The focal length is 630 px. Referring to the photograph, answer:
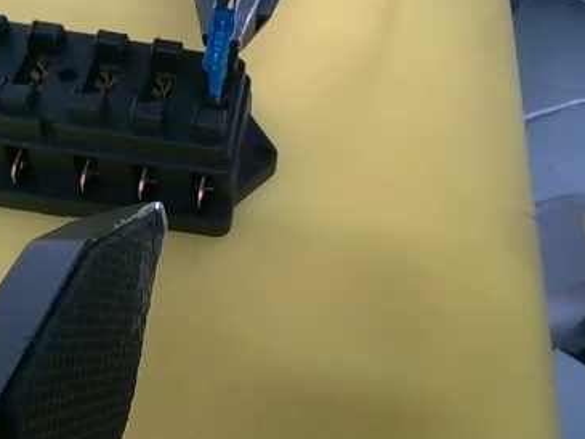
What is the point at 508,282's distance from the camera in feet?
0.606

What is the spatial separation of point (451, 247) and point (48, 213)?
11.6 centimetres

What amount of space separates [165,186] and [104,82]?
1.20 inches

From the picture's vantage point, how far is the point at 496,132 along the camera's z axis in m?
0.220

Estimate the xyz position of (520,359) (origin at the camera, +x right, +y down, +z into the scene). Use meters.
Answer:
(0.062, 0.038, 0.172)

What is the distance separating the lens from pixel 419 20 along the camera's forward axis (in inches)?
9.80

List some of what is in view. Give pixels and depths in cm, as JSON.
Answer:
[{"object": "fuse box", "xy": [63, 111], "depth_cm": 15.2}]

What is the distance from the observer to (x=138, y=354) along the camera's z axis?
0.303 ft

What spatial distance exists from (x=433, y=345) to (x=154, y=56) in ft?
0.343

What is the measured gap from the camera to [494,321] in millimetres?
177

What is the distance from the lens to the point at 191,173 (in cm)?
15.9

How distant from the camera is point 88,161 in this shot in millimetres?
162

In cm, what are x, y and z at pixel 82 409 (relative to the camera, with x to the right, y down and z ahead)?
(-2.3, 2.1, 7.3)

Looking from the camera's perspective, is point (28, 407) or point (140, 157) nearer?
point (28, 407)

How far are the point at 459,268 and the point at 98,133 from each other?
107 millimetres

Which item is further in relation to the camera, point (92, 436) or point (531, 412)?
point (531, 412)

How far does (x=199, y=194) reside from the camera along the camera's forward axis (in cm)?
16.5

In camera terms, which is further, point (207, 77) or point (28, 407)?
point (207, 77)
